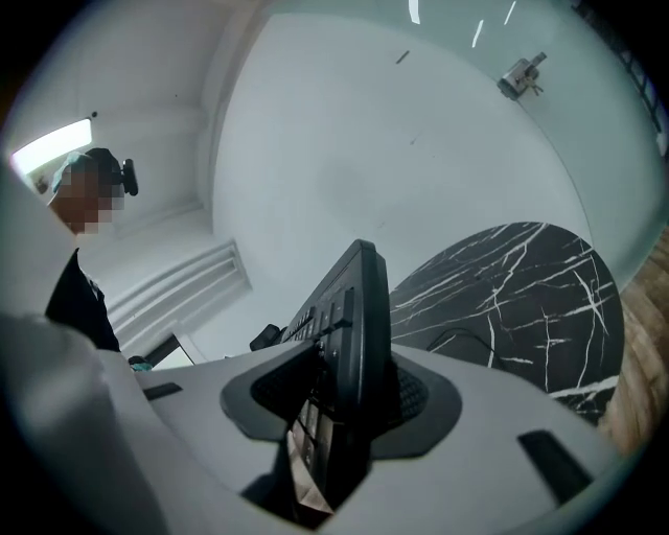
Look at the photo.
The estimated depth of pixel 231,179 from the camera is 42.9 in.
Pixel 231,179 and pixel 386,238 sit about 52.1 in from each other.
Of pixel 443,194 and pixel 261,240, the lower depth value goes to pixel 443,194.
